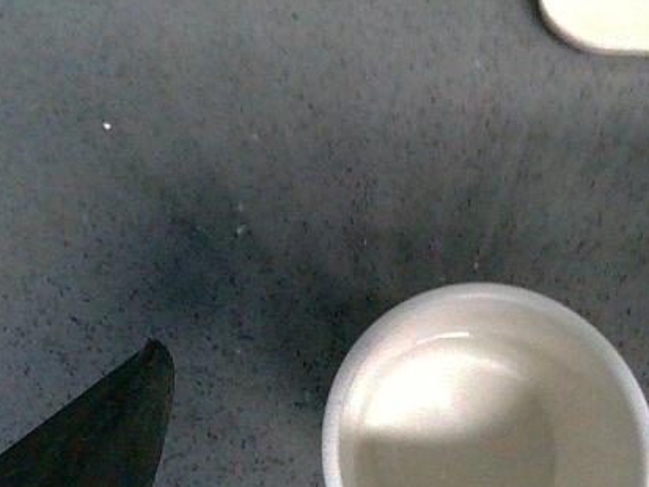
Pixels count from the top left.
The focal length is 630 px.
how far should the hand go to the side and up or down to be in front of the mug
In meters, please. Number only. Positive means right and up.
Answer: 0.041, -0.130
How far ahead along the tool axis is the mug from the TCP? In meters, please. Number only.
Answer: 0.096
